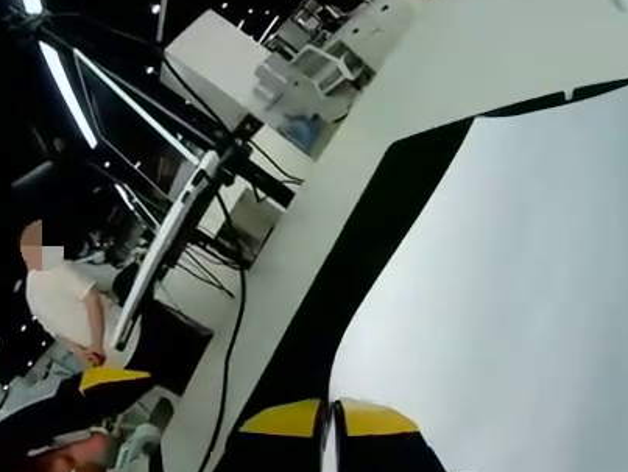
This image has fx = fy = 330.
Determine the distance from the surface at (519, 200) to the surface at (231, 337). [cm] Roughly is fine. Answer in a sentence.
The vector from the surface at (519, 200) to the surface at (231, 337) has a length of 32 centimetres.
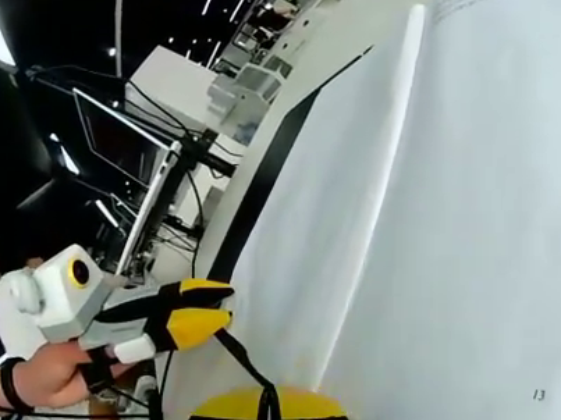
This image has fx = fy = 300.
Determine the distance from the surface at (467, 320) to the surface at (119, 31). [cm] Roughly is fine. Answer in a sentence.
The vector from the surface at (467, 320) to the surface at (119, 31) has a length of 428 centimetres.
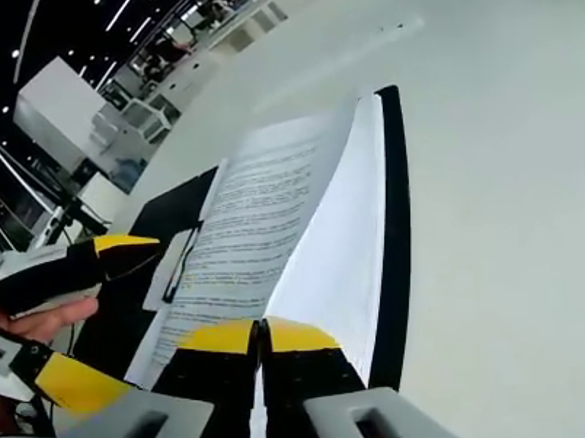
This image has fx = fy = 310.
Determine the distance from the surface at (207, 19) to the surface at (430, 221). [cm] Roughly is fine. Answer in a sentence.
The vector from the surface at (207, 19) to the surface at (430, 221) has a length of 565 centimetres.
